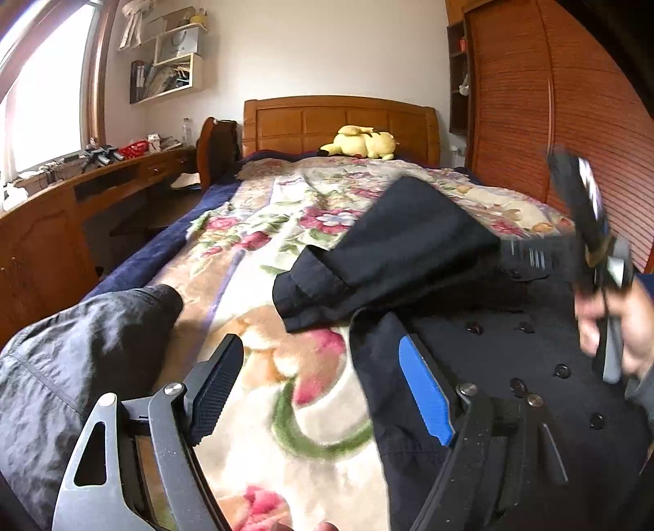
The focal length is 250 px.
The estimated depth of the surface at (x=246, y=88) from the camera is 138.0 cm.
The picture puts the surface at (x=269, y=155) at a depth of 137.3 cm.
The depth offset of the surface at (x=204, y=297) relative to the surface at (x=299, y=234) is -18.6 cm.
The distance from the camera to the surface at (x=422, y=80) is 139.3 cm.
